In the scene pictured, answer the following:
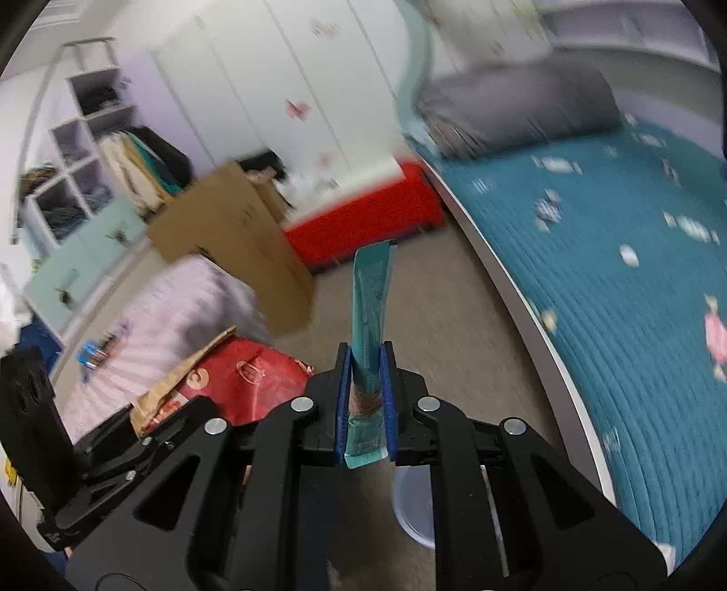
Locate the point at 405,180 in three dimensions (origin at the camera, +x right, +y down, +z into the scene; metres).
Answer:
(0.192, -0.478, 1.272)

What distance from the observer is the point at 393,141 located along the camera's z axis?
1468mm

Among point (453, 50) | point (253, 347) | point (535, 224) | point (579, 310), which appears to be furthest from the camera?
point (453, 50)

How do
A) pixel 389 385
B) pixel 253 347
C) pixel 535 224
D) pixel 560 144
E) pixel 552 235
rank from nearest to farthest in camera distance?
pixel 389 385, pixel 253 347, pixel 552 235, pixel 535 224, pixel 560 144

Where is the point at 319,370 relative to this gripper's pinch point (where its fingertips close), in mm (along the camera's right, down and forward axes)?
(-184, 327, 956)

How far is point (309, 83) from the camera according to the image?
1.242 m

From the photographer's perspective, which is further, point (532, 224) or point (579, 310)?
point (532, 224)

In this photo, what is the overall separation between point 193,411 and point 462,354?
87.9cm

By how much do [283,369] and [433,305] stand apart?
981 mm

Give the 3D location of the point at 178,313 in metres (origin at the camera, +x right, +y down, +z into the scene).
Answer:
(-0.230, 0.040, 0.289)

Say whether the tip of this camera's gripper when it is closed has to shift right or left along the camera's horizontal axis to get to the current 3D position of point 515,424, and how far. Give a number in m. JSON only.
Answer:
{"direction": "right", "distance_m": 0.045}

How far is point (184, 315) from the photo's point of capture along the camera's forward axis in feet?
0.897

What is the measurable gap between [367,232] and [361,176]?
1.044 ft

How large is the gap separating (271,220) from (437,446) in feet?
4.520

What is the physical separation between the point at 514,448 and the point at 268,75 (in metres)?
1.739

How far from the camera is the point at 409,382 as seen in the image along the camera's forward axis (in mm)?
96

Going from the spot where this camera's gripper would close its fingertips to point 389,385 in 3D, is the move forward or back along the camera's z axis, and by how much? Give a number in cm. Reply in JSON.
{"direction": "back", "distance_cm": 3.3}

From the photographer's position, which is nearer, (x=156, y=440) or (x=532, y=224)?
(x=156, y=440)

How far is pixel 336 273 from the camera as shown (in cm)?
155.8

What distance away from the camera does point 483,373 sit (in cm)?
78.6

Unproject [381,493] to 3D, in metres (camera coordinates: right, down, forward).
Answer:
(0.047, 0.608, 0.631)

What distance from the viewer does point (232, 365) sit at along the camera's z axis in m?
0.165

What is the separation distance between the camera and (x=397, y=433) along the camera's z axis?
0.242 ft

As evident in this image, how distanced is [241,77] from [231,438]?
176.2 cm

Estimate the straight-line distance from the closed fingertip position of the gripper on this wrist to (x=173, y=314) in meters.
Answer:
0.296

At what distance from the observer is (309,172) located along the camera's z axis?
5.084 feet

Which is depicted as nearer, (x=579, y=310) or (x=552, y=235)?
(x=579, y=310)
